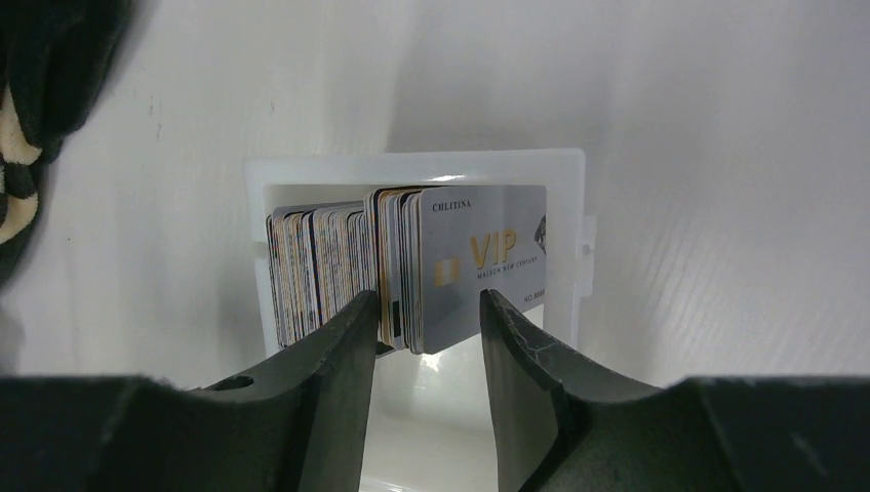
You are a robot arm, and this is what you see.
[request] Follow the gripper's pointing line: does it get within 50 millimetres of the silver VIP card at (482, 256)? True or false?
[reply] true
